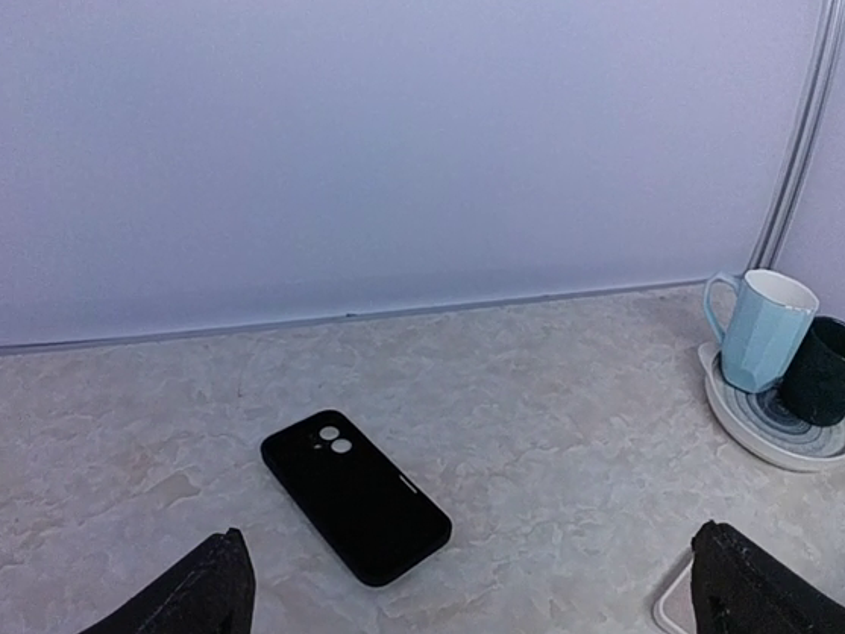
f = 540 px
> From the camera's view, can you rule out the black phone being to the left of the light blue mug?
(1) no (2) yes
1
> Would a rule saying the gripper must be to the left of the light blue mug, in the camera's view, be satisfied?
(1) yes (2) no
1
